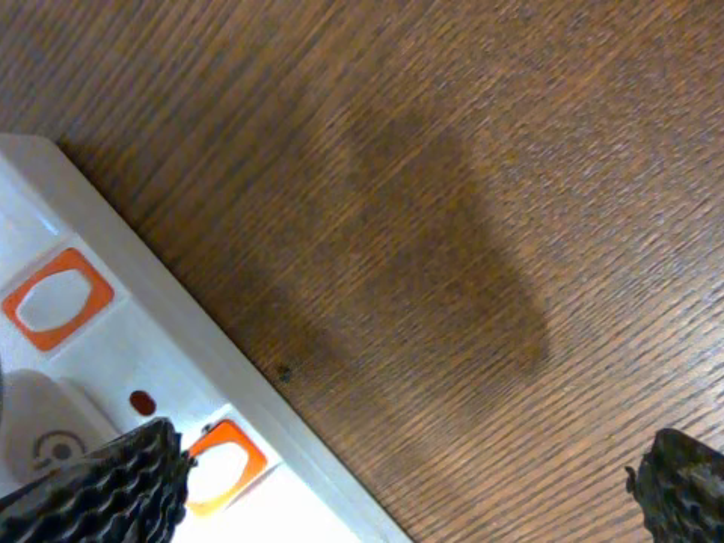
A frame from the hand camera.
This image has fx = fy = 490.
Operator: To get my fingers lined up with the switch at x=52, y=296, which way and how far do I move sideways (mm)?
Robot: 87 millimetres to the left.
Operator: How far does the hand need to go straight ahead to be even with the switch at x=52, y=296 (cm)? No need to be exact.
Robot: Around 3 centimetres to go.
